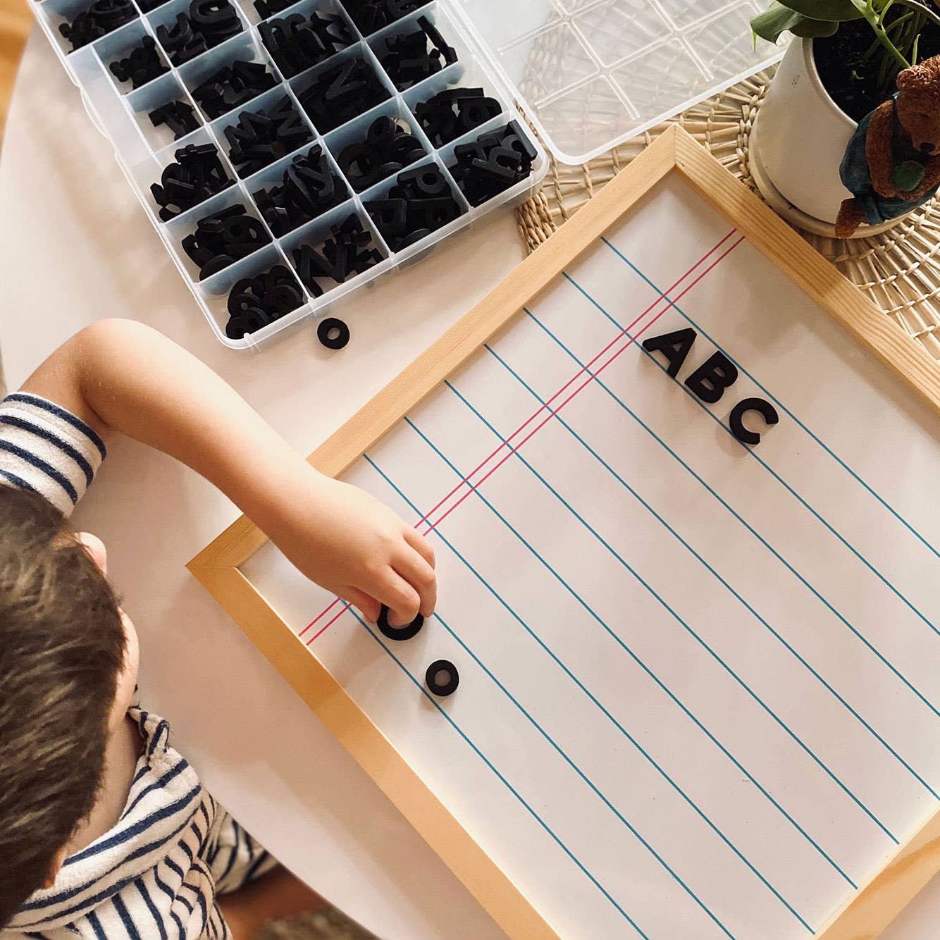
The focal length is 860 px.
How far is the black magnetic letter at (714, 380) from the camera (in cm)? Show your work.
Endpoints: (696, 396), (731, 361)
Real size ~ 3.6 cm
Apparent size = sqrt((731 - 696)**2 + (396 - 361)**2) = 49 px
Distance = focal length * real size / apparent size = 860 * 3.6 / 49 = 63.2 cm
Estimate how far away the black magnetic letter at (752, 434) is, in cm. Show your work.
Endpoints: (769, 402), (735, 439)
Real size ~ 3.5 cm
Apparent size = sqrt((769 - 735)**2 + (439 - 402)**2) = 50 px
Distance = focal length * real size / apparent size = 860 * 3.5 / 50 = 60.2 cm
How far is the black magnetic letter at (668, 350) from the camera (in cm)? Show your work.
Endpoints: (696, 336), (665, 368)
Real size ~ 3.2 cm
Apparent size = sqrt((696 - 665)**2 + (368 - 336)**2) = 45 px
Distance = focal length * real size / apparent size = 860 * 3.2 / 45 = 61.2 cm
